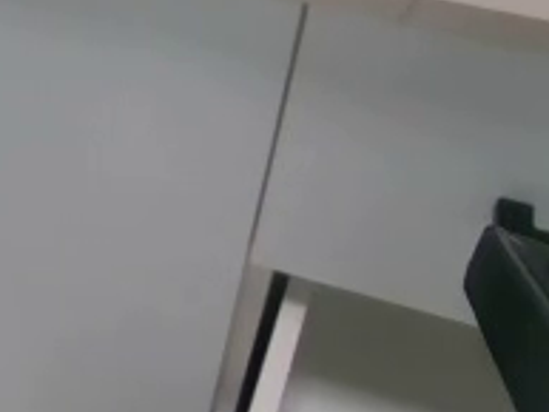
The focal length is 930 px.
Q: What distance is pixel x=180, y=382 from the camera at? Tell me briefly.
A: Around 75 cm.
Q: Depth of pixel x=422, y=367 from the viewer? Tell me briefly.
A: It's roughly 85 cm from the lens.
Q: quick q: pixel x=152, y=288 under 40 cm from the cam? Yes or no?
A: No
